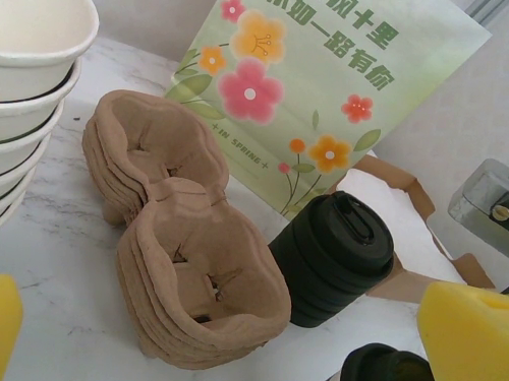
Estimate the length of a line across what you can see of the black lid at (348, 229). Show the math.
True size ≈ 7.2 cm
Edges: (321, 202), (385, 266)
Size in the image = √((385 − 321)² + (266 − 202)²) = 91 px
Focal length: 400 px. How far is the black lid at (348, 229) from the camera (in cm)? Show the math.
Distance = focal length × true size / size in the image = 400 × 7.2 / 91 = 31.6 cm
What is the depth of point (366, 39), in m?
0.346
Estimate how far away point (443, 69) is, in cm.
33.6
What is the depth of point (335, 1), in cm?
34.3
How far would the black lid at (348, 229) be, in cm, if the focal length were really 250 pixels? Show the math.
Distance = focal length × true size / size in the image = 250 × 7.2 / 91 = 19.8 cm
